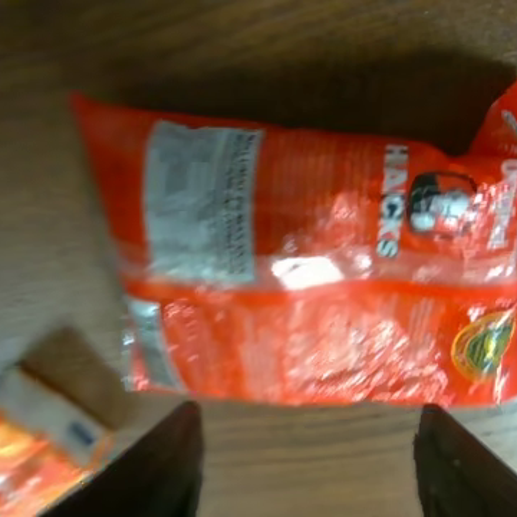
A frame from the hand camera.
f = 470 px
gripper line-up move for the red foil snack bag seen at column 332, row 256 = right 0.007 metres and up 0.018 metres
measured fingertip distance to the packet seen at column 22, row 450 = 0.149 metres
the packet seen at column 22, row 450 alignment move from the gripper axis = left 0.113 metres and down 0.074 metres
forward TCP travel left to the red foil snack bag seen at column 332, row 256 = 0.045 metres
